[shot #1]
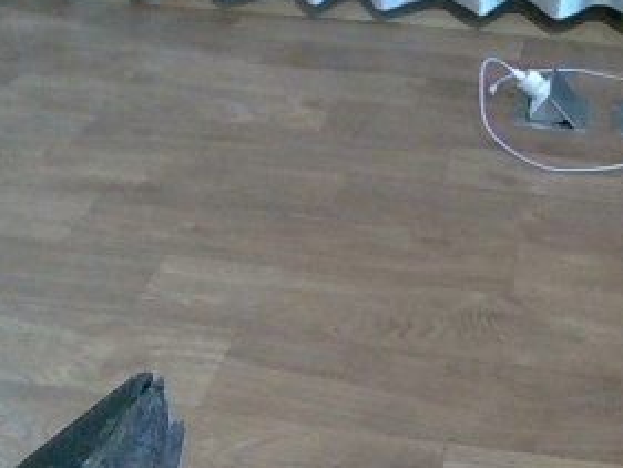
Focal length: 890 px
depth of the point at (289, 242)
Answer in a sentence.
From the viewpoint of this photo, the point at (289, 242) is 110.1 cm away.
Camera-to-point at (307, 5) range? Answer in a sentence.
By my estimate, the point at (307, 5) is 176.2 cm from the camera.
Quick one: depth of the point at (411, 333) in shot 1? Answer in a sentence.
The point at (411, 333) in shot 1 has a depth from the camera of 95.4 cm.
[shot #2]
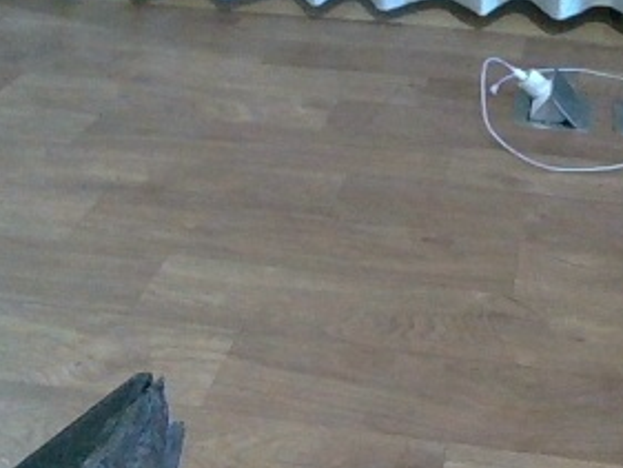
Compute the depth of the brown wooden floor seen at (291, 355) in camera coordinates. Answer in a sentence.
The image puts the brown wooden floor seen at (291, 355) at a depth of 93.6 cm.
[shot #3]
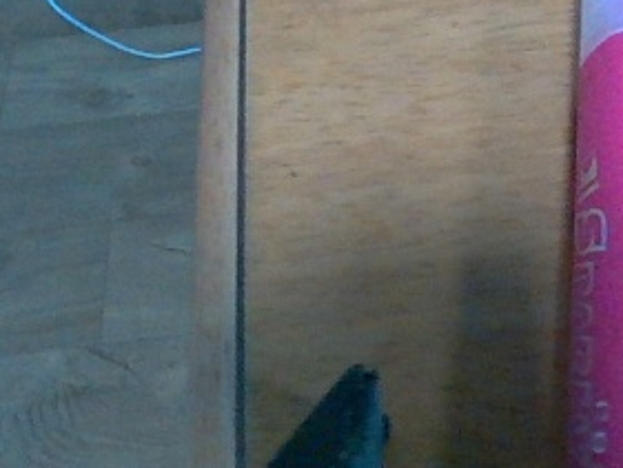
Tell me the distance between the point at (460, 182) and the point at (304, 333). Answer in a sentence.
The estimated distance from the point at (304, 333) to the point at (460, 182) is 3.2 cm.
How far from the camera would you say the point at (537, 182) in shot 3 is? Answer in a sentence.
The distance from the camera to the point at (537, 182) in shot 3 is 12.5 cm.
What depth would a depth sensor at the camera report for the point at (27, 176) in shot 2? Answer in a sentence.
The point at (27, 176) in shot 2 is at a depth of 125.3 cm.
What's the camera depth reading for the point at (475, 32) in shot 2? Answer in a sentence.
Seen from the camera, the point at (475, 32) in shot 2 lies at a depth of 163.9 cm.
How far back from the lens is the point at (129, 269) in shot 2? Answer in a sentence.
The point at (129, 269) in shot 2 has a depth from the camera of 107.3 cm.
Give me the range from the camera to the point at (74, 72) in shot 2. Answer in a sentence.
From the lens, the point at (74, 72) in shot 2 is about 152.9 cm away.
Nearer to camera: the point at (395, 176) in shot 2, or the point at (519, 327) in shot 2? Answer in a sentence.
Out of the point at (395, 176) in shot 2 and the point at (519, 327) in shot 2, closest to the camera is the point at (519, 327) in shot 2.
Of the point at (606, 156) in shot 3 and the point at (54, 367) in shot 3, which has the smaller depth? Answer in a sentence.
Between the point at (606, 156) in shot 3 and the point at (54, 367) in shot 3, the lens is nearest to the point at (606, 156) in shot 3.
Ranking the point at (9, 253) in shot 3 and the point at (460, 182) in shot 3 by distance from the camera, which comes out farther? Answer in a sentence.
Of the point at (9, 253) in shot 3 and the point at (460, 182) in shot 3, the one farther from the camera is the point at (9, 253) in shot 3.
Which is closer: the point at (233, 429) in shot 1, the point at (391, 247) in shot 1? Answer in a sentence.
Between the point at (233, 429) in shot 1 and the point at (391, 247) in shot 1, the one more in the foreground is the point at (233, 429) in shot 1.
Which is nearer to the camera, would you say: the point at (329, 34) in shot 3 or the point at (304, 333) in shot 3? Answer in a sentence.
Of the point at (329, 34) in shot 3 and the point at (304, 333) in shot 3, the lower depth value goes to the point at (304, 333) in shot 3.
